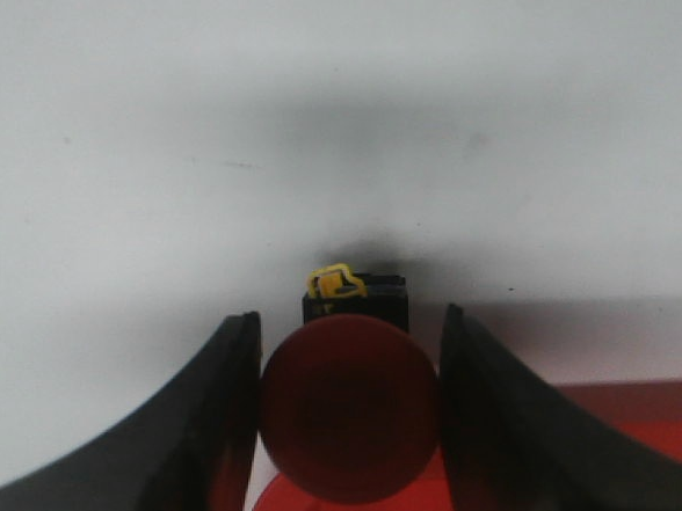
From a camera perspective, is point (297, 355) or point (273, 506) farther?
point (273, 506)

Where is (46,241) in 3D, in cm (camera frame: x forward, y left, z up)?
(19.2, 9.8, 0.5)

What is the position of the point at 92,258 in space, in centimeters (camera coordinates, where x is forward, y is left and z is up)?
(19.4, 8.3, -0.1)

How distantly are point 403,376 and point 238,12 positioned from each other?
137 millimetres

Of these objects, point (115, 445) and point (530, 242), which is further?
point (530, 242)

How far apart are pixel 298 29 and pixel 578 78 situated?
3.89 inches

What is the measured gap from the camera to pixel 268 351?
201 millimetres

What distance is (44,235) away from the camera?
19.2 cm

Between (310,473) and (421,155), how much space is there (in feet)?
0.389

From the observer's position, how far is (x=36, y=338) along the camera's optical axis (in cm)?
19.6

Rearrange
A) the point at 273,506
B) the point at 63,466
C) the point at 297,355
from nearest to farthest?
the point at 63,466
the point at 297,355
the point at 273,506

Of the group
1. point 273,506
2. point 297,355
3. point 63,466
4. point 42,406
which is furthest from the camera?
point 42,406

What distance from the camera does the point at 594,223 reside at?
202mm

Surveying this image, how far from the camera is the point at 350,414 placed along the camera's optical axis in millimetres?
112

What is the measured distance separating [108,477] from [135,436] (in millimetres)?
10

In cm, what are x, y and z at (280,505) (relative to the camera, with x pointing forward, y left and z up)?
(17.6, 1.8, -7.5)

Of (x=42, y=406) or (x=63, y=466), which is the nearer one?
(x=63, y=466)

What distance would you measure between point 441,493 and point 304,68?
0.507 ft

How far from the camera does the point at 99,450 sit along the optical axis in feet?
0.241

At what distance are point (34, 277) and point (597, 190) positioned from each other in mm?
196

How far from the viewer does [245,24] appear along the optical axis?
188 millimetres

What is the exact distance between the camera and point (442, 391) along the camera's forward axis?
118mm

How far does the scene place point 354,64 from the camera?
7.54 inches
